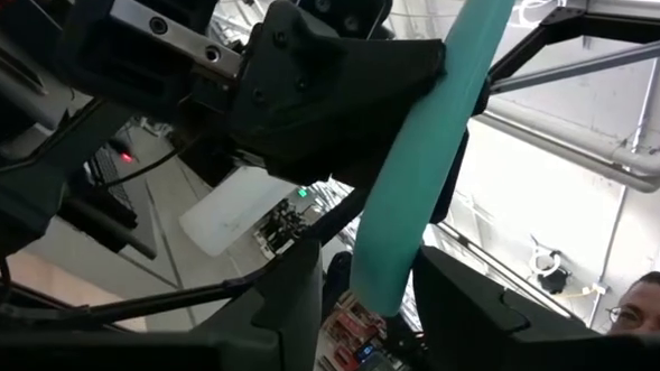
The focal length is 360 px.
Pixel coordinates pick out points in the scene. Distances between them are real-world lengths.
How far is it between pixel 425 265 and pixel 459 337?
0.071 feet

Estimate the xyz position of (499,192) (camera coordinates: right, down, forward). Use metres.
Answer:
(1.748, 0.070, 3.721)

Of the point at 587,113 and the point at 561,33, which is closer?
the point at 561,33

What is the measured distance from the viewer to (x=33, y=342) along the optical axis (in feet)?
0.112

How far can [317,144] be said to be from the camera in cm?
12.5

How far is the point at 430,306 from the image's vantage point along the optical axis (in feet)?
0.289

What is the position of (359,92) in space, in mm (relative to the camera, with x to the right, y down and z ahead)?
(9, -27, 108)

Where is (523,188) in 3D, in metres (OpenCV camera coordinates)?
(1.803, 0.032, 3.342)

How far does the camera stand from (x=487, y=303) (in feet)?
0.220

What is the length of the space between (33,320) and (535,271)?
4385 mm

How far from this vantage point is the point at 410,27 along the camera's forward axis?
2933 mm

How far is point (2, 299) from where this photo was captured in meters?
0.442

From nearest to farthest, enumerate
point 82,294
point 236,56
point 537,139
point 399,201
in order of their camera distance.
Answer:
point 399,201
point 236,56
point 82,294
point 537,139

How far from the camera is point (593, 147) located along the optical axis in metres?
2.112

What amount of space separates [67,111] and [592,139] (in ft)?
8.289

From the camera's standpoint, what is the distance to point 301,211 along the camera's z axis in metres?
5.076

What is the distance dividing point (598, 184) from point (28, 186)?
3.193m

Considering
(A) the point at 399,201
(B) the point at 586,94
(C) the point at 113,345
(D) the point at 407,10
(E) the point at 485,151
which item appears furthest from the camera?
(E) the point at 485,151

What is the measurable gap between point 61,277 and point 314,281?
677 millimetres

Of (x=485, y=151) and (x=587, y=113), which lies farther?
(x=485, y=151)

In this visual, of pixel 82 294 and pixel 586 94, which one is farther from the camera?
pixel 586 94

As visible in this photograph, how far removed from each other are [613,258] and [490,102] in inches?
68.85

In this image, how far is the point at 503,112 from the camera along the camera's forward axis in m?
2.612
